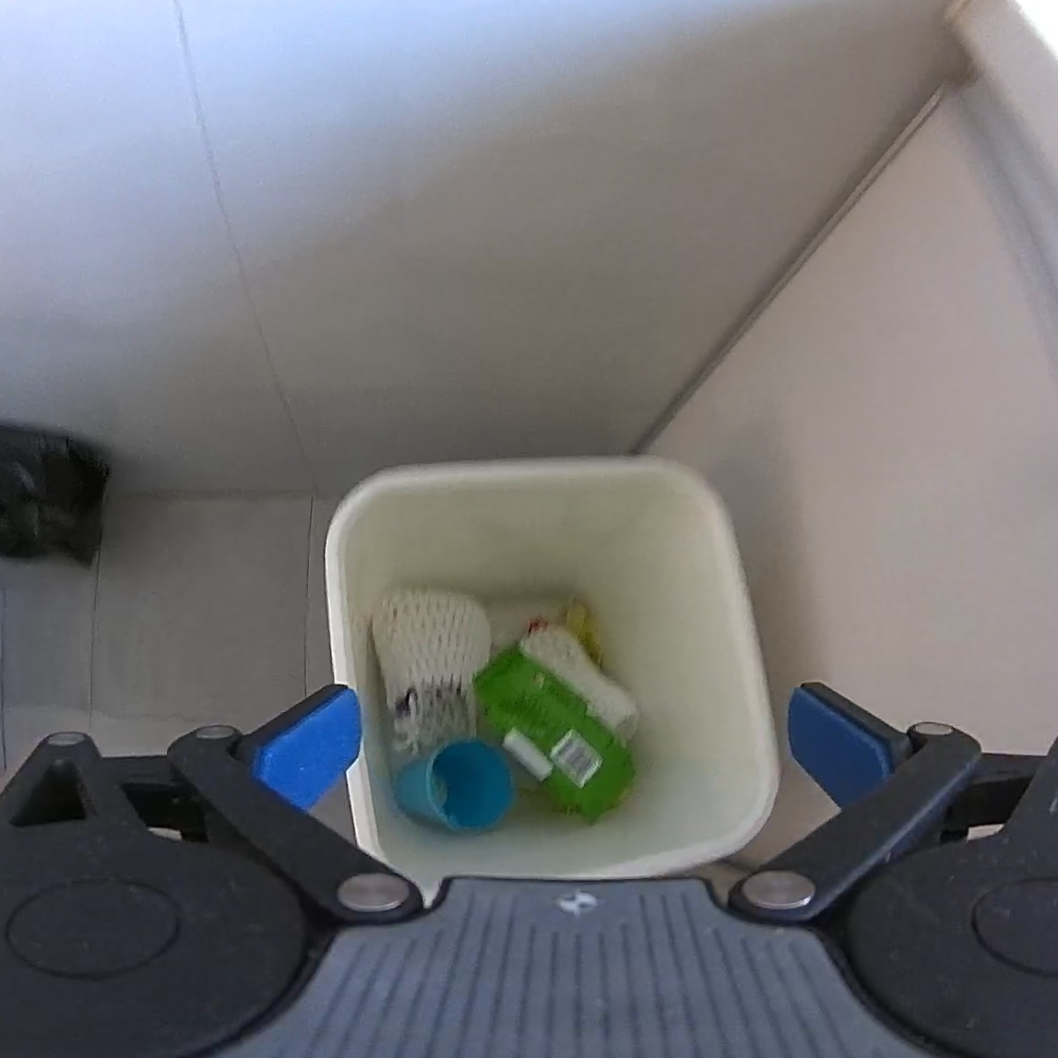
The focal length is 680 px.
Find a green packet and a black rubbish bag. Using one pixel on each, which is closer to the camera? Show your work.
Green packet: pixel (546, 727), depth ≈ 46.7 cm
Black rubbish bag: pixel (24, 490), depth ≈ 53.3 cm
Comparison: 46.7 < 53.3
Closer to the camera: green packet
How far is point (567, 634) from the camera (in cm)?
53.6
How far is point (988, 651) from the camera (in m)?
0.259
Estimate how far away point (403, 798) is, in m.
0.458
